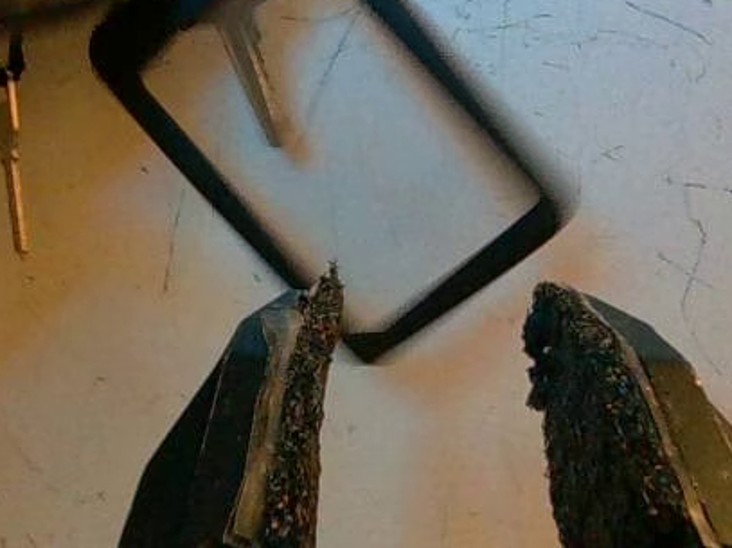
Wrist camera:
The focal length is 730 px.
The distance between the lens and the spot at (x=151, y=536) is 0.072 m.
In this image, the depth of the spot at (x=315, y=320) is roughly 0.096 m.
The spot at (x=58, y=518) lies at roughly 0.217 m from the camera.
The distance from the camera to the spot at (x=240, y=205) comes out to 0.172 m.
